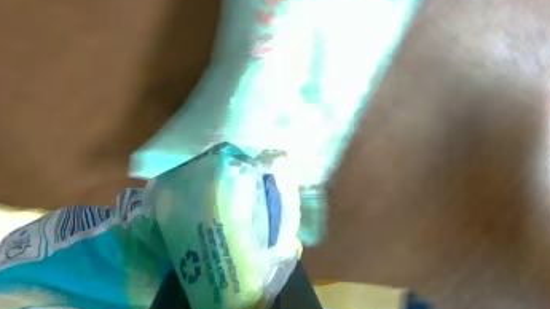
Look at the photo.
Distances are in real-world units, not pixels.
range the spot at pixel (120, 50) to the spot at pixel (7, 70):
45 mm.
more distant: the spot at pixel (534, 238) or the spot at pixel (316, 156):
The spot at pixel (534, 238).
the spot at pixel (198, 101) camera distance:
210 mm.
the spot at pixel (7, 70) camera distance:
198 mm.
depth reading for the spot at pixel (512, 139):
274 mm.
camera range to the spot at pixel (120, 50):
210 mm.
